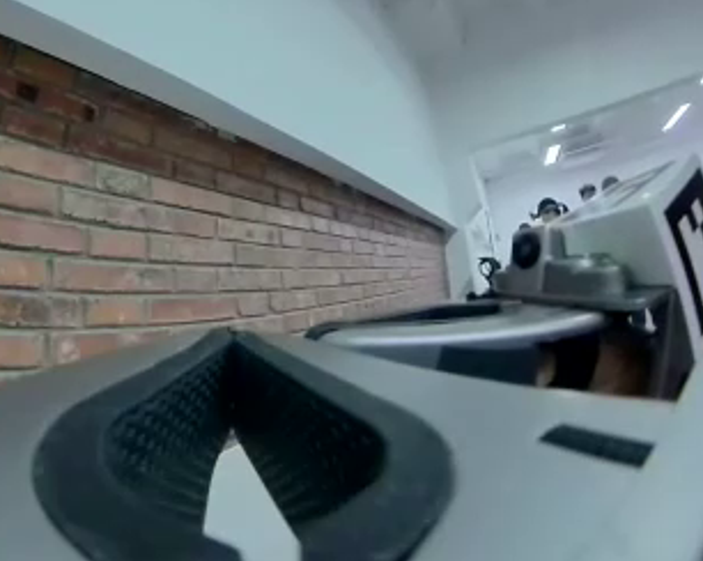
Depth estimate for the spot at pixel <421, 1>, please.
A. 237.0 cm B. 369.9 cm
Answer: A
Given the spot at pixel <184, 17> and the spot at pixel <511, 290>, return the one farther from the camera.
A. the spot at pixel <511, 290> B. the spot at pixel <184, 17>
Answer: B
Which would the camera see as farther away: the spot at pixel <320, 125> or the spot at pixel <421, 201>?
A. the spot at pixel <320, 125> B. the spot at pixel <421, 201>
Answer: B
Compare the depth of the spot at pixel <127, 118> and the spot at pixel <95, 37>. Which is farther?
A. the spot at pixel <95, 37> B. the spot at pixel <127, 118>
Answer: B
How far does the spot at pixel <511, 290> sit from the spot at pixel <127, 118>?
A. 66.8 cm B. 38.4 cm
Answer: A
Between the spot at pixel <421, 201> and the spot at pixel <184, 17>, how far is it?
A. 167.4 cm B. 344.9 cm
Answer: A
The spot at pixel <95, 37> from the spot at pixel <320, 125>, distance?
A. 71.6 cm B. 8.6 cm C. 17.4 cm D. 35.3 cm
Answer: A
